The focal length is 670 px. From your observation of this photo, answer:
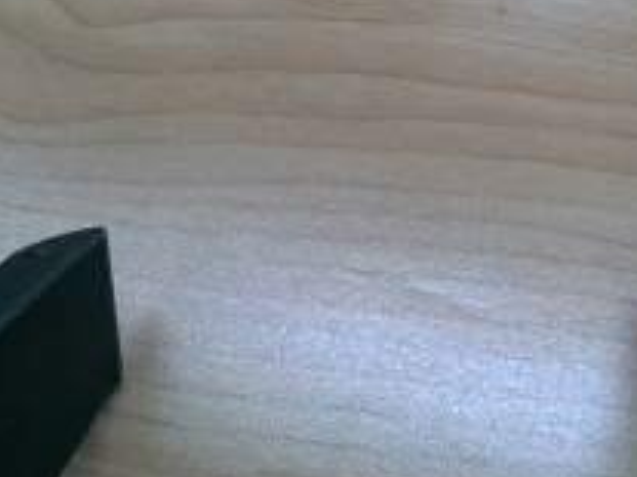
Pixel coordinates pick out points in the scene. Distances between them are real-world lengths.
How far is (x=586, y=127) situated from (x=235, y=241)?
66 mm

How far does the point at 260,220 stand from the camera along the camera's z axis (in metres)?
0.11

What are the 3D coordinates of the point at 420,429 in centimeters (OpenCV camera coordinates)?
(1.5, 2.7, 9.6)

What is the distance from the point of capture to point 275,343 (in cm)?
10.3

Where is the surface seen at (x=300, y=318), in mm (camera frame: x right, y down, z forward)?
(-3, 12, 104)

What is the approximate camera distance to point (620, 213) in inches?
4.34

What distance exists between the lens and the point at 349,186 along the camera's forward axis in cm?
11.5

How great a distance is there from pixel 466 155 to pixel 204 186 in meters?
0.05

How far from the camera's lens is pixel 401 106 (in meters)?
0.12

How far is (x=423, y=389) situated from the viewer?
0.10 m

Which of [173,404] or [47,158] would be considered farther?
[47,158]

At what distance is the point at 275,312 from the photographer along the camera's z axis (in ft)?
0.34

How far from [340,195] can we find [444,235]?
0.02 metres

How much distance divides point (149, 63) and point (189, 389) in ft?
0.21

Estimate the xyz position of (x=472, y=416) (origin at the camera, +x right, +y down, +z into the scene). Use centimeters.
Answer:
(2.2, 2.6, 9.7)

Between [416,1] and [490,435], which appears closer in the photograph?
[490,435]

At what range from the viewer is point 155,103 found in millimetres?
124

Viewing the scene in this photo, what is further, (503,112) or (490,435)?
(503,112)

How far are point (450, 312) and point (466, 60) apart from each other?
5.1 cm

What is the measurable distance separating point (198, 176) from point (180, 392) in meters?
0.04

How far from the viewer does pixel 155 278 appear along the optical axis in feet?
0.36
